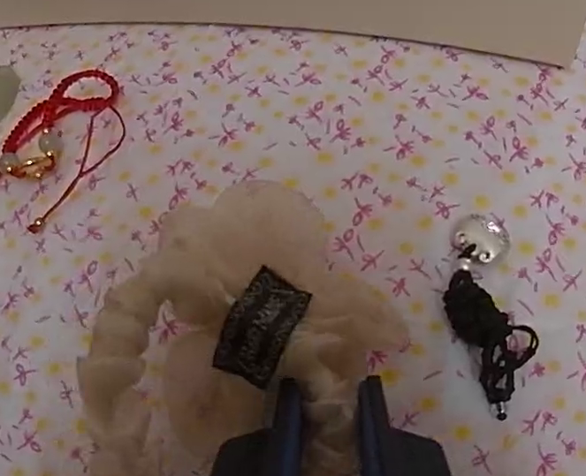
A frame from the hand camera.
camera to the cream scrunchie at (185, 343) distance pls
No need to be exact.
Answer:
about 117 millimetres
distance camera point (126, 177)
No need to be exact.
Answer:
about 171 millimetres
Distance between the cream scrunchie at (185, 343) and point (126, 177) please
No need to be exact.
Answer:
about 75 millimetres
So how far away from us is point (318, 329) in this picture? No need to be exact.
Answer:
about 119 millimetres
